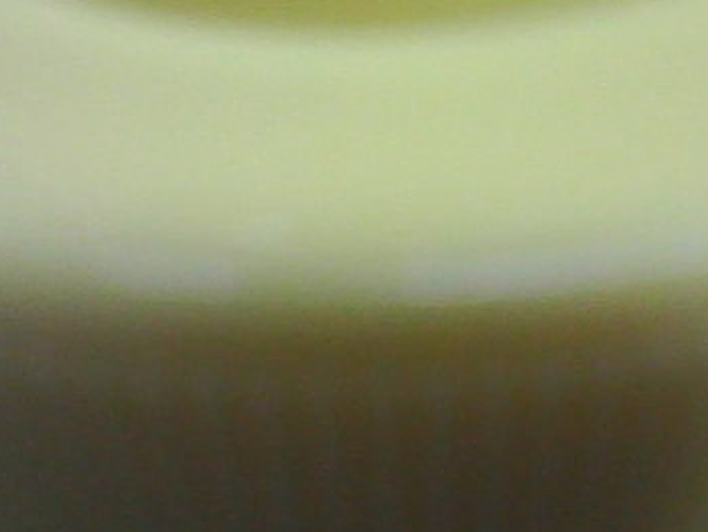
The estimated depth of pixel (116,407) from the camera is 4 in.
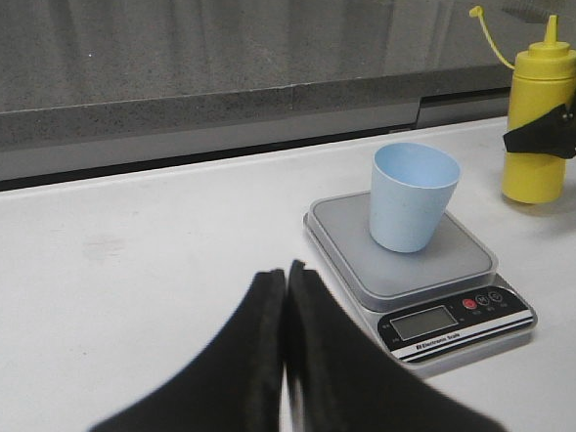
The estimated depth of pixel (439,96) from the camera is 29 in.
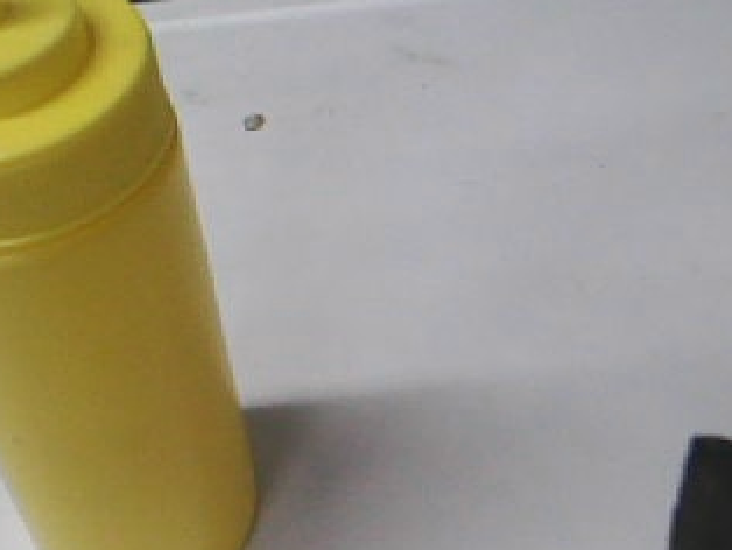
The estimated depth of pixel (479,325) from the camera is 15 in.
